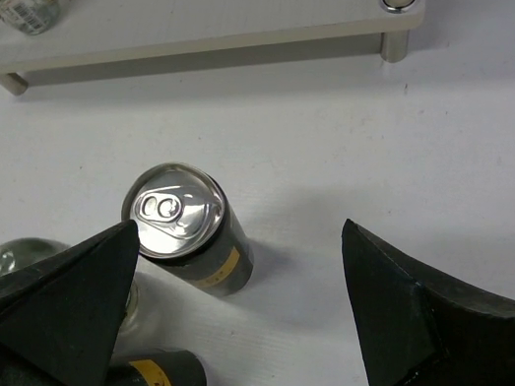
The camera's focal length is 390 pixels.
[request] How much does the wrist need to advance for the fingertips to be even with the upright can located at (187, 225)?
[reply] 29mm
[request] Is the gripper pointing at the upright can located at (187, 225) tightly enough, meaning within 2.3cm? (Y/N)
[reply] N
